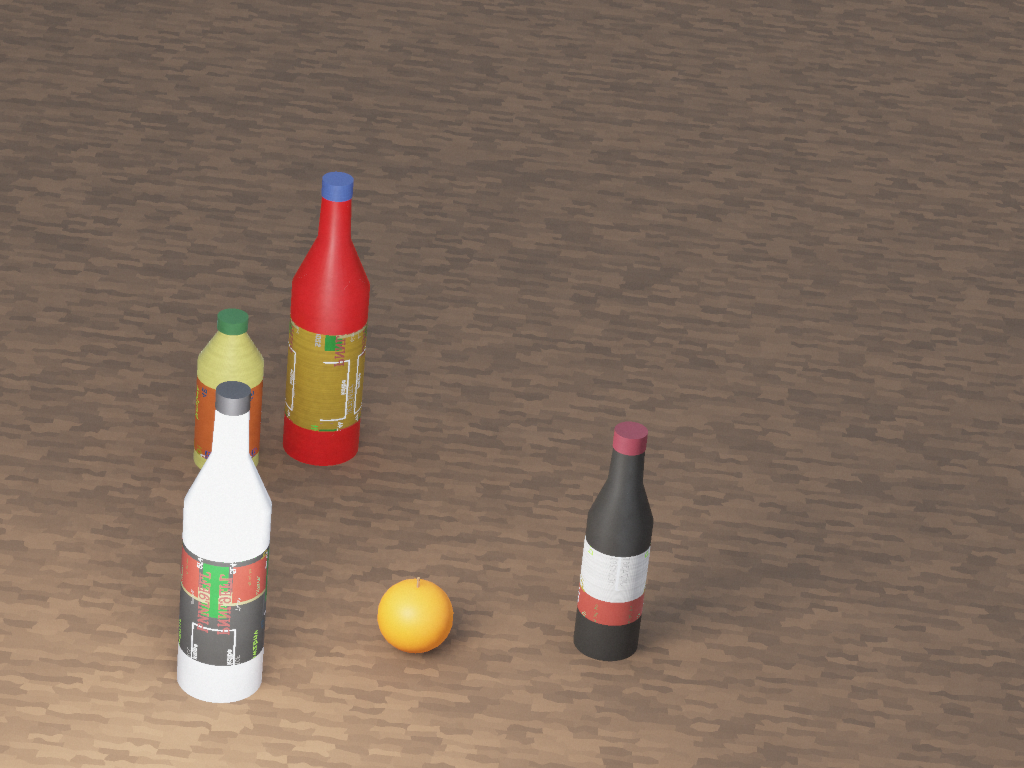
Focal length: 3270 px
camera to the bottle located at column 327, row 338 distance pls
[centimeters] Roughly is fine. Leave out the unit.
318
Depth of the spot at column 190, row 635 from the viewer (centimeters)? Roughly is fine. Leave out the unit.
288
Find the depth of the spot at column 254, row 626. [centimeters] Roughly is fine. Leave out the unit.
288
Depth to the spot at column 262, row 453, please. [centimeters] Roughly is fine. Leave out the unit.
326
How far off is the bottle located at column 327, row 338 from the spot at column 190, row 635 (centimeters)? Roughly is fine. Leave out the unit.
41
Could you check if the spot at column 592, row 582 is closer to the camera than 100 centimetres?
no
